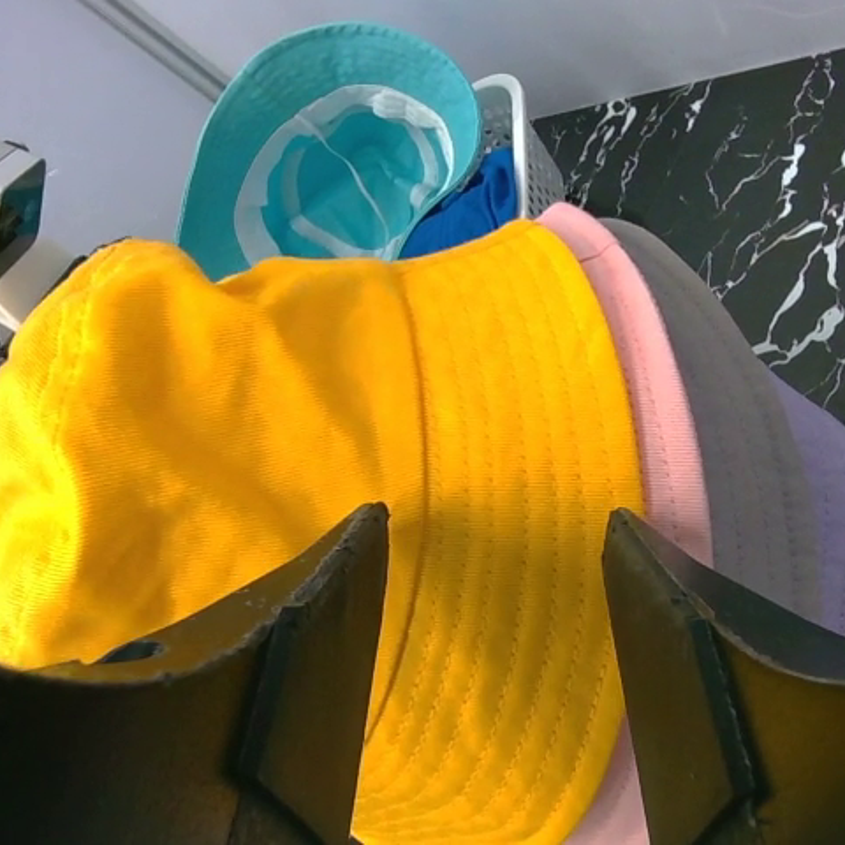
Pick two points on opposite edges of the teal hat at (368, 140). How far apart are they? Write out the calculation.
Actual span ≈ 19.9 cm
Edges: (195, 159), (479, 128)
Apparent span = √((479 - 195)² + (159 - 128)²) = 286 px
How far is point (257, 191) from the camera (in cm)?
53.3
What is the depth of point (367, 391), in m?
0.16
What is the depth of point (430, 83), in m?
0.47
